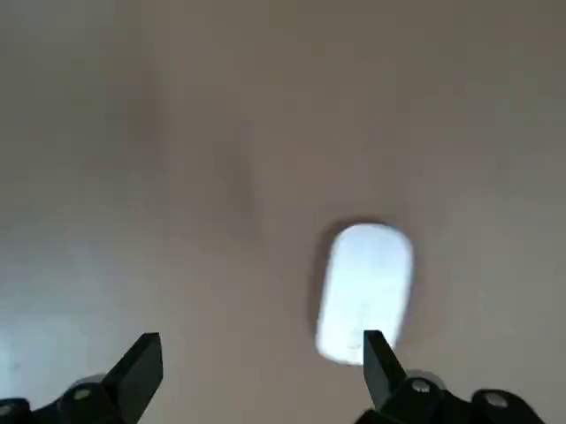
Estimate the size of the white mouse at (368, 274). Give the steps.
Real size ≈ 11.1 cm
Endpoints: (353, 363), (378, 224)
Size in pixels = √((378 − 353)² + (363 − 224)²) = 141 px
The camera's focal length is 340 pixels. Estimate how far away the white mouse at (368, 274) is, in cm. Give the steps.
Depth = focal length × real size / size in pixels = 340 × 11.1 / 141 = 26.8 cm
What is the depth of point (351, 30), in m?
0.253
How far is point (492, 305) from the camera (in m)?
0.268
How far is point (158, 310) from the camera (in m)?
0.290
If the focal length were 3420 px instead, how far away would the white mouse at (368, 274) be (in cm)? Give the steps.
Depth = focal length × real size / size in pixels = 3420 × 11.1 / 141 = 269.2 cm
